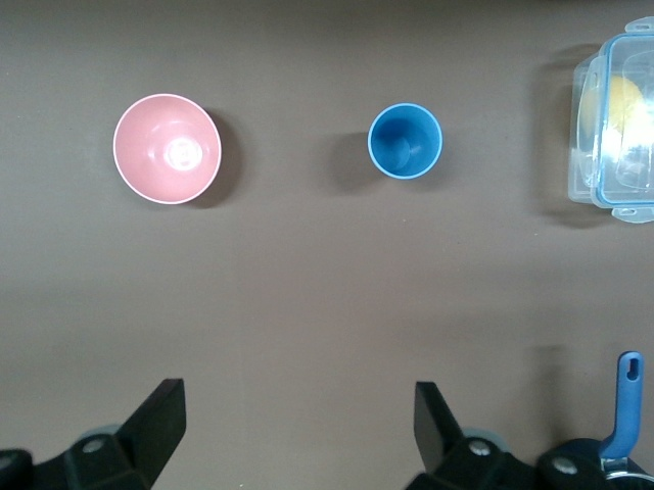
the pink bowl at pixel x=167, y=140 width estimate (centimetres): 13.1
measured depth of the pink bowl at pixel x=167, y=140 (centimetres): 52.7
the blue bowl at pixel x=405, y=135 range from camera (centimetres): 52.4
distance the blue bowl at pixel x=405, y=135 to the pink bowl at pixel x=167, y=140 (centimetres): 31.8
